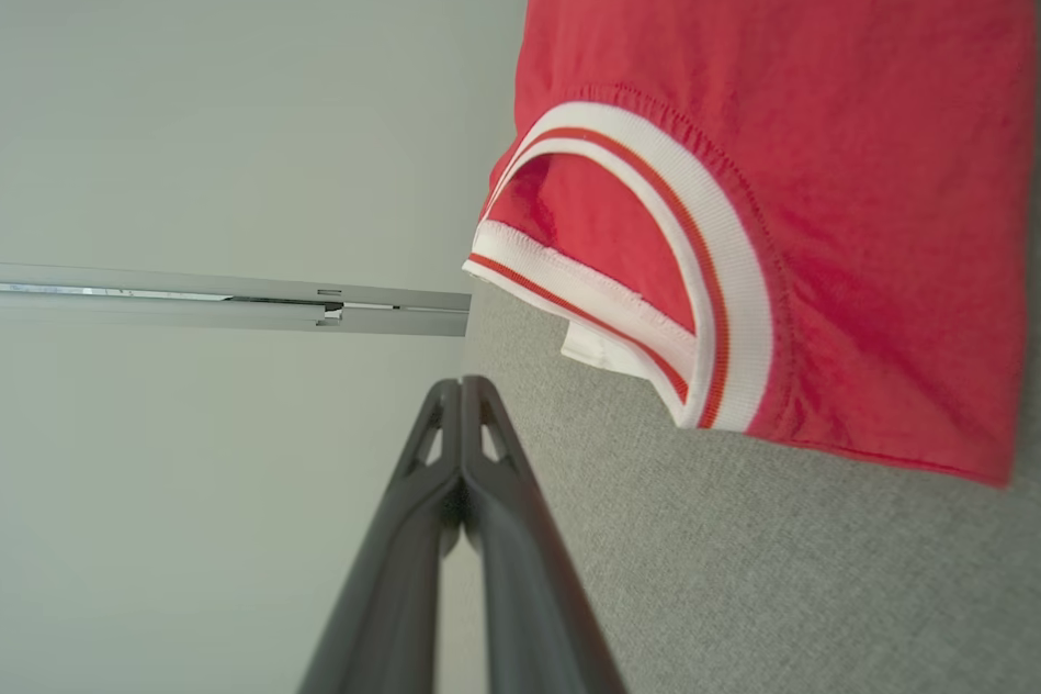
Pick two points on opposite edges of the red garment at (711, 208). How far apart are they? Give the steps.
Physical size: about 15.5 cm
Edge pixels: (490, 200), (1025, 221)
Apparent size = sqrt((1025 - 490)^2 + (221 - 200)^2) = 535 px
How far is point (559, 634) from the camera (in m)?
0.06
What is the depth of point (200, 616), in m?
1.05
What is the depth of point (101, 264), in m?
0.72
